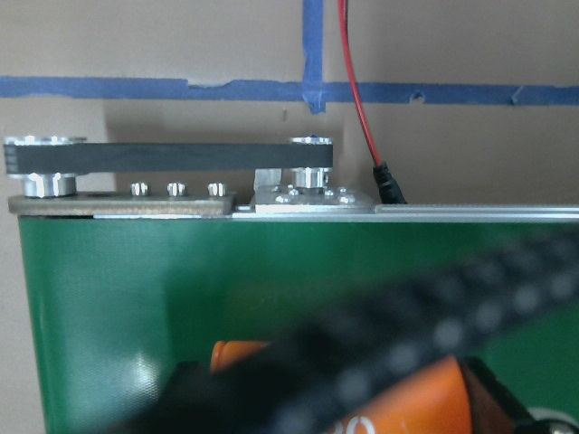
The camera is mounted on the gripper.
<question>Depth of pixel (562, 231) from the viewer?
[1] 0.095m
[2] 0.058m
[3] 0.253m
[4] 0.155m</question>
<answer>[4] 0.155m</answer>
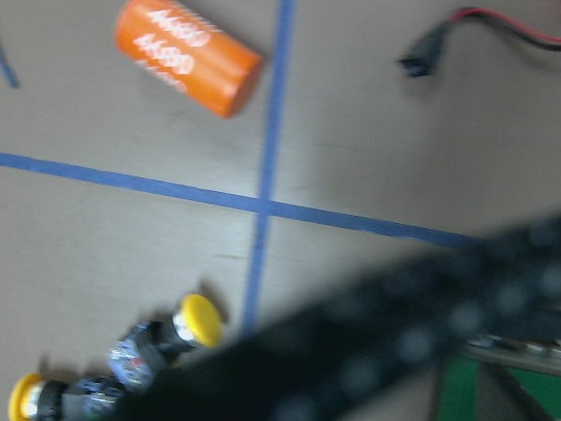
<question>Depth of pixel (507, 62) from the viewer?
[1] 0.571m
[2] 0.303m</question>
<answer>[2] 0.303m</answer>
